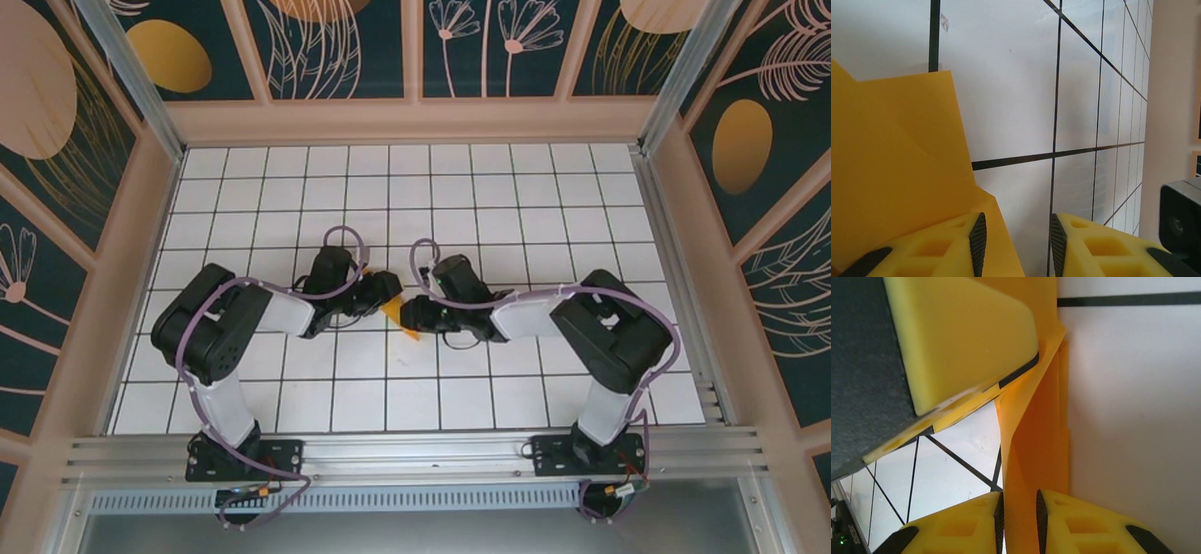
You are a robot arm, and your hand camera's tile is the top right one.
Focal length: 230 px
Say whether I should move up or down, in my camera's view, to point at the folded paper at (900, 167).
up

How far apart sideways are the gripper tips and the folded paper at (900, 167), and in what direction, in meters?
0.038 to the left

